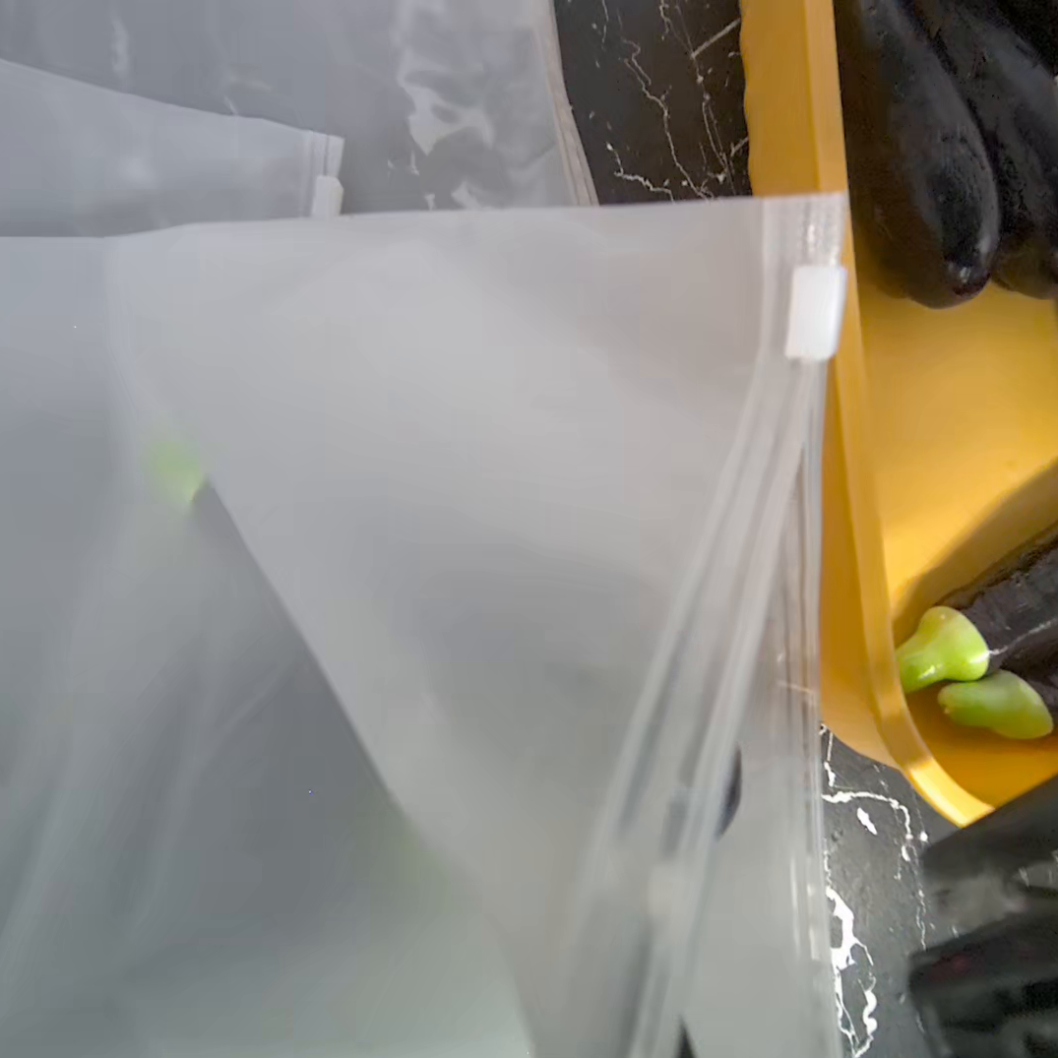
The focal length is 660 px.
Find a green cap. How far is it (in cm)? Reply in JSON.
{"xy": [997, 703], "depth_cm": 22.5}
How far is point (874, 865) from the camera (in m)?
0.24
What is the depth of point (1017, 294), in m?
0.27
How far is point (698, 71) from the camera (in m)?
0.24
